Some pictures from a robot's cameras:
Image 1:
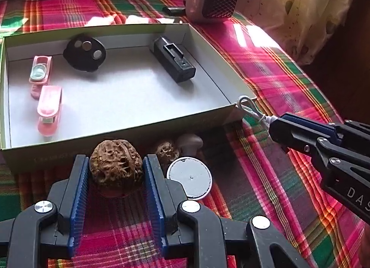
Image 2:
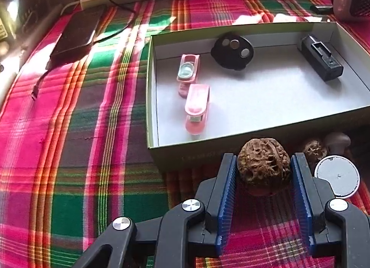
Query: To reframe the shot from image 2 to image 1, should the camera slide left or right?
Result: Right.
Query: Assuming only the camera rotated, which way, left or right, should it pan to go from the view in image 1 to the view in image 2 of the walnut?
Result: Left.
